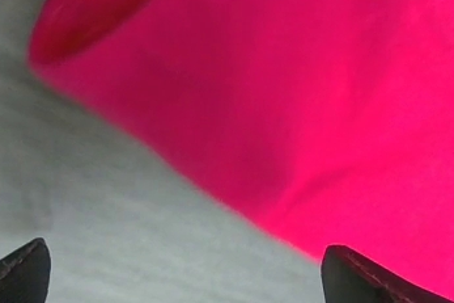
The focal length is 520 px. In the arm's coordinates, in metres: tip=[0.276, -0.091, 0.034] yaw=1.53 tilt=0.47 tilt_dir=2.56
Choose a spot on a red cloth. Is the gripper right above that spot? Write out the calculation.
Red cloth: pixel (340, 49)
Going straight down, the gripper lands at: (173, 217)
Error right in the picture ≈ 0.051 m
Error up in the picture ≈ 0.053 m
Picture right, in the arm's axes = (cos(yaw), sin(yaw)) = (cos(1.53), sin(1.53)) = (0.041, 0.999)
Picture up, in the arm's axes = (-sin(yaw), cos(yaw)) = (-0.999, 0.041)
Move = error right × picture right + error up × picture up = 0.051 × (0.041, 0.999) + 0.053 × (-0.999, 0.041) = (-0.051, 0.053) m
New position = tip + move = (0.276, -0.091) + (-0.051, 0.053) = (0.225, -0.038) m
Length of the move = √((-0.051)² + 0.053²) = 0.074 m
Lined up (within 0.02 m)? 0.074 ≥ 0.02, so no
